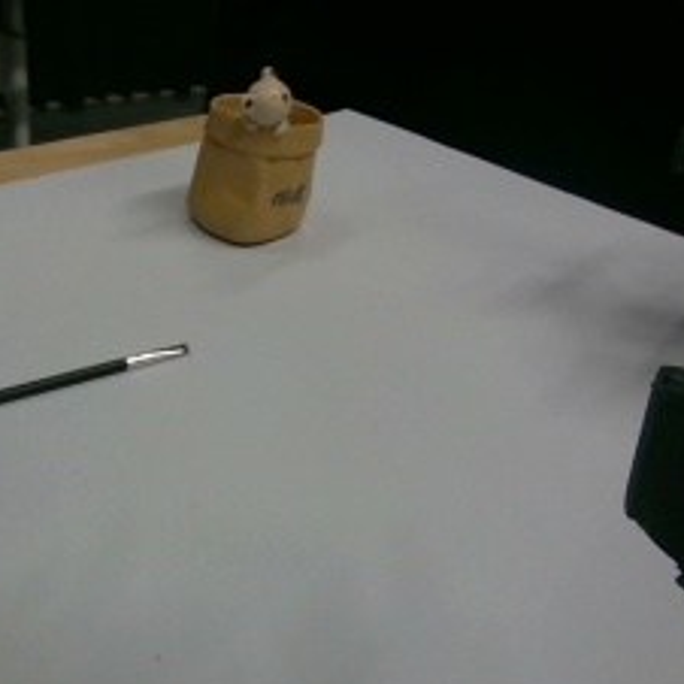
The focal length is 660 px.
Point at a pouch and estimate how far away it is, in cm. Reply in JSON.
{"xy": [255, 174], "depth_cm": 40.3}
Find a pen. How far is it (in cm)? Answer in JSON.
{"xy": [83, 373], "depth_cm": 30.0}
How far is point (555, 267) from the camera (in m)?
0.480
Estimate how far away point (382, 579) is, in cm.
24.0
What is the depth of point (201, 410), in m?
0.298
